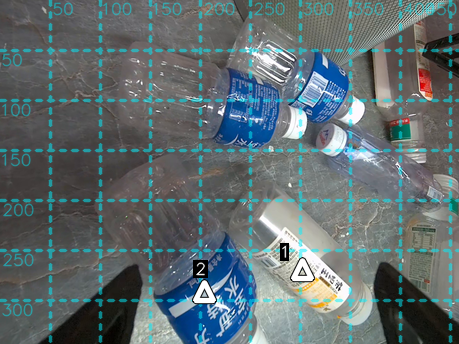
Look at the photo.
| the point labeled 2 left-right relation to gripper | Left |
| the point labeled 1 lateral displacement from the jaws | Right 39 millimeters |
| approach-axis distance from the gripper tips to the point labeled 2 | 34 millimeters |
